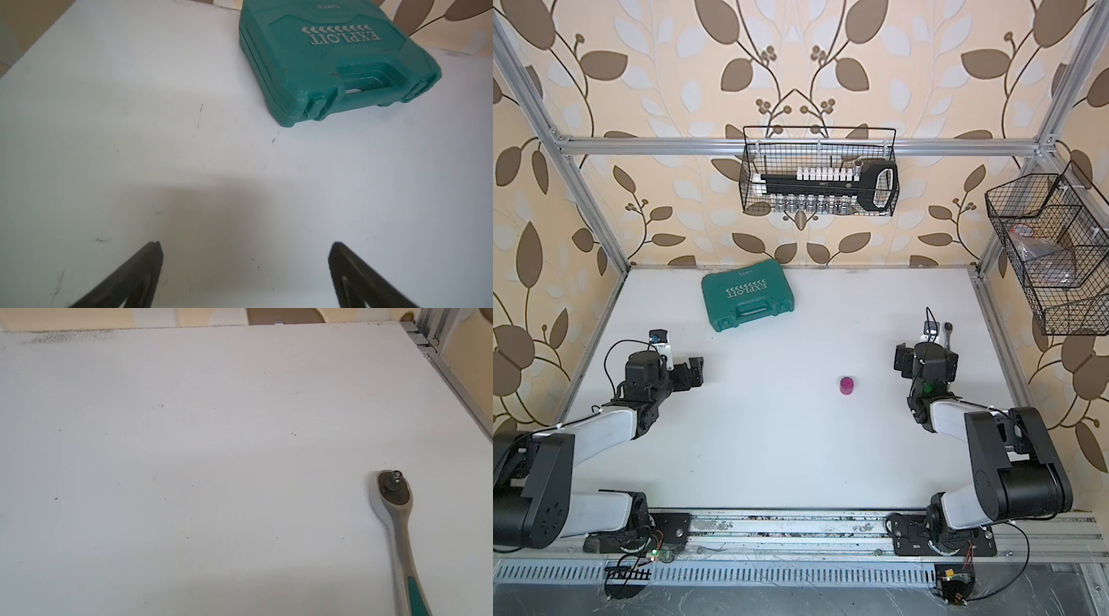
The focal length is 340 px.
**What's the range from the camera to point [263, 504]? Roughly is fine. Spell it out.**
twenty-six centimetres

**What's the range from the camera to point [182, 501]? Roughly is fine. Spell it out.**
twenty-seven centimetres

**What's the range from the camera to point [53, 527]? Roughly is fine. Spell it out.**
twenty-five centimetres

**What's the range from the camera to the teal-gripped ratchet wrench at [411, 587]? Roughly is fine. Spell it out.**
twenty centimetres

**What's the range from the camera to point [112, 400]? Roughly is fine. Spell it out.**
thirty-six centimetres

**What's the range from the camera to point [2, 542]? Roughly is fine. Spell it out.**
twenty-five centimetres

